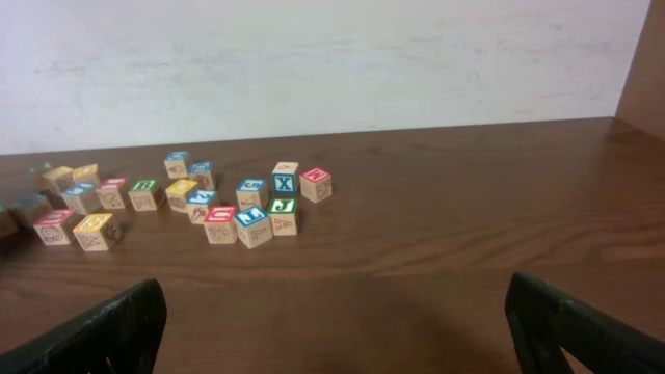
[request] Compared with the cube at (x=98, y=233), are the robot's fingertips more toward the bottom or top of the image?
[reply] bottom
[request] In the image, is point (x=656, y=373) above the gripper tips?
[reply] no
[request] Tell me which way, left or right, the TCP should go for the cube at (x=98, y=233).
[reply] left
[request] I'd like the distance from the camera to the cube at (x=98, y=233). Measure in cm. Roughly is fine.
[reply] 36
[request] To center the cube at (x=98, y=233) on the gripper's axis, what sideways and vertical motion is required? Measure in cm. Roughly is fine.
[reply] left by 25, then down by 12
